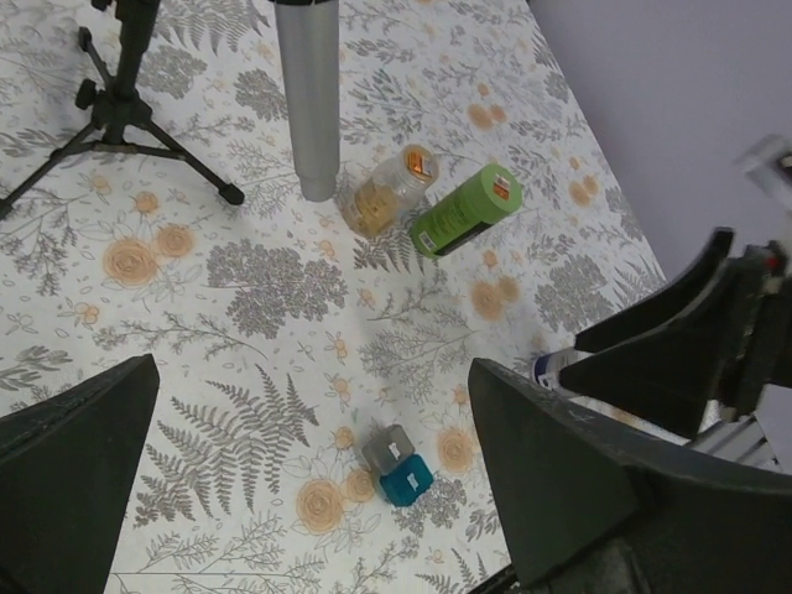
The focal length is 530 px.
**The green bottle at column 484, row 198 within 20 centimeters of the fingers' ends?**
no

